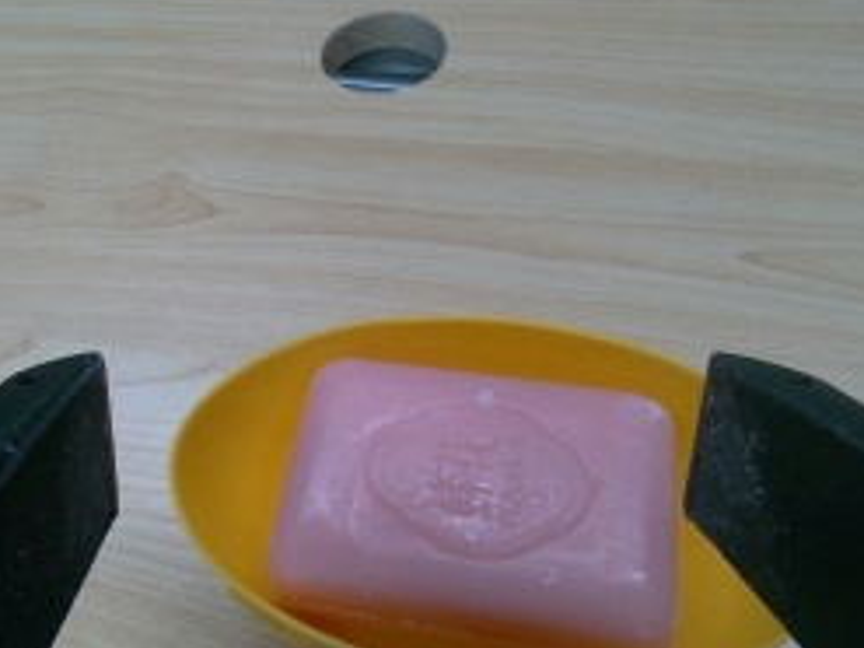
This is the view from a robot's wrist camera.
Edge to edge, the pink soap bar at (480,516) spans 2.0 in.
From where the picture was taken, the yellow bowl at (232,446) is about 6.6 in away.
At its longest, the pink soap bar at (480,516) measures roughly 2.9 in.
